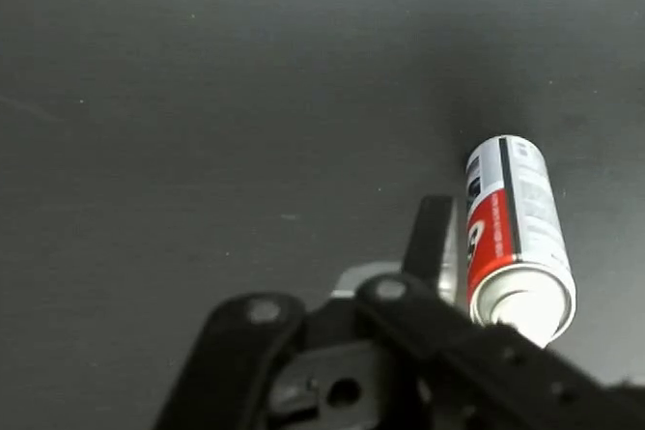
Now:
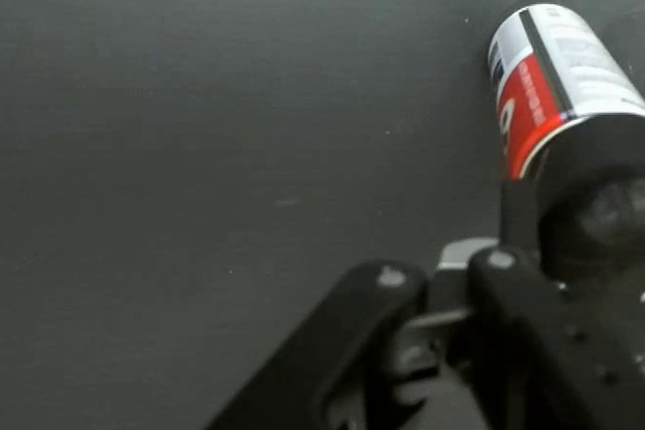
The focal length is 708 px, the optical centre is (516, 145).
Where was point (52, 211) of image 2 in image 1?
[107, 175]
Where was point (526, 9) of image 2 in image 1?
[505, 137]
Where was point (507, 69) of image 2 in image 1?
[483, 190]
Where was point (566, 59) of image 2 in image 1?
[524, 206]
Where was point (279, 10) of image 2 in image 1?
[330, 87]
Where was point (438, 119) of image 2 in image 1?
[418, 189]
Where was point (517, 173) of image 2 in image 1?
[476, 284]
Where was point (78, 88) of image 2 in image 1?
[163, 97]
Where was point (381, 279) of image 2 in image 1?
on the gripper
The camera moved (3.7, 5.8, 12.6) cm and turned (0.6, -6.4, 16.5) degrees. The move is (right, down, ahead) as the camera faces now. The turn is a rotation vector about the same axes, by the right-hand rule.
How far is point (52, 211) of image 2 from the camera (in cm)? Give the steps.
In image 1: (107, 175)
Lens distortion: small
Corrected for the turn = (107, 175) rotated by (-0.6, 6.4, -16.5) degrees = (230, 279)
Shift in x = 230 − 52 = 178 px
Pixels from centre = 230 − 516 = -286 px
Depth = (focal length × move right − pixels from centre × move ahead) ÷ shift = (708 × 3.7 − (-286) × 12.6) ÷ 178 = (2619.6 − (-3603.6)) ÷ 178 = 6223.2 ÷ 178 = 35.0 cm
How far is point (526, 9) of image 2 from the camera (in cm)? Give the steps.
In image 1: (505, 137)
Lens distortion: small
Corrected for the turn = (505, 137) rotated by (-0.6, 6.4, -16.5) degrees = (582, 136)
Shift in y = 136 − 9 = 127 px
Pixels from centre = 136 − 145 = -9 px
Depth = (focal length × move down − pixels from centre × move ahead) ÷ shift = (708 × 5.8 − (-9) × 12.6) ÷ 127 = (4106.4 − (-113.4)) ÷ 127 = 4219.8 ÷ 127 = 33.2 cm
